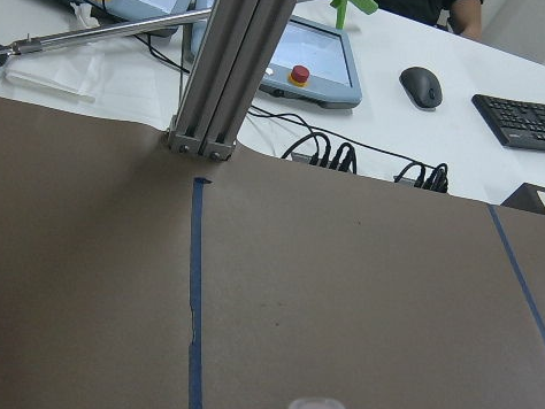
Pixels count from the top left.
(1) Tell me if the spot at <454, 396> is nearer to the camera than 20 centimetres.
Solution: no
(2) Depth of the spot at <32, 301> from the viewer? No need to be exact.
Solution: 41 centimetres
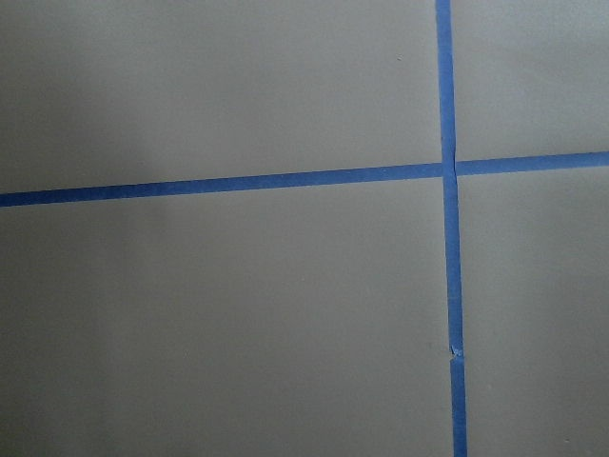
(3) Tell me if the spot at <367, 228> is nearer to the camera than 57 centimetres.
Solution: yes
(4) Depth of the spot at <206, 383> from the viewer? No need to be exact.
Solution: 34 centimetres
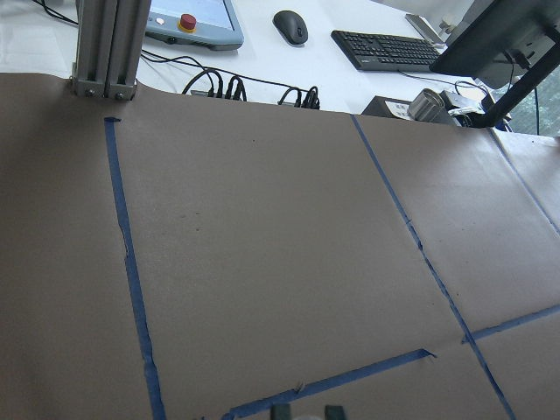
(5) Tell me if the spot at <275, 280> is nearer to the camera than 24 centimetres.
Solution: no
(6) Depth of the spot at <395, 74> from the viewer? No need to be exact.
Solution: 112 centimetres
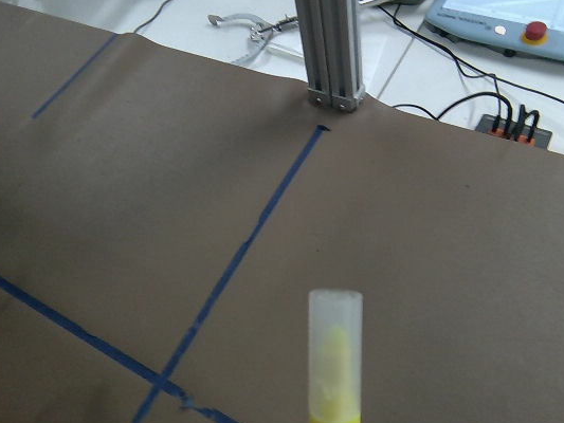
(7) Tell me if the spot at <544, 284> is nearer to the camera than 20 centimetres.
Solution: no
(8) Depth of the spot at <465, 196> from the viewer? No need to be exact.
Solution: 52 centimetres
